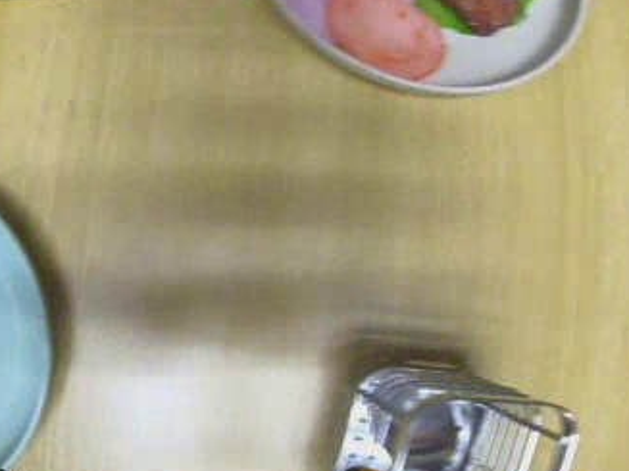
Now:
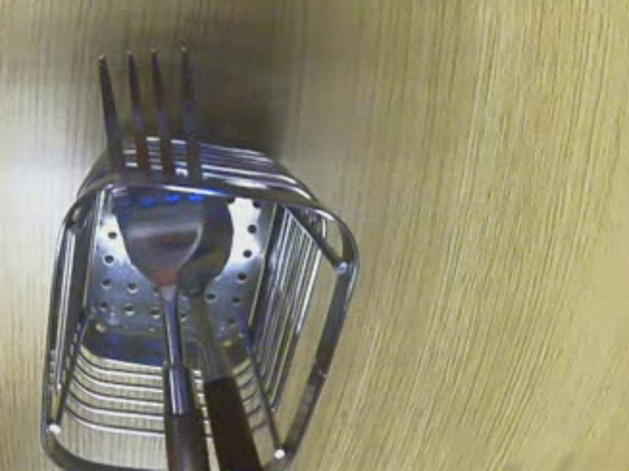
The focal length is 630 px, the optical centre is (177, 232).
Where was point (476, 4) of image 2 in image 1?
[606, 247]
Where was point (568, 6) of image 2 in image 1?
out of view
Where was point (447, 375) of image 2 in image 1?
out of view
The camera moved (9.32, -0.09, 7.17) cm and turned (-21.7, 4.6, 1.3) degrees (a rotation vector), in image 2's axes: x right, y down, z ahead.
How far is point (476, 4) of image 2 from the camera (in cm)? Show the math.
Match in image 1: (606, 247)
Lens distortion: too large to triangulate
Depth ~ 23.0 cm
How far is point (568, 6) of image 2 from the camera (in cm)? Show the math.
Match in image 1: out of view, so can't triangulate
Depth ~ 22.9 cm
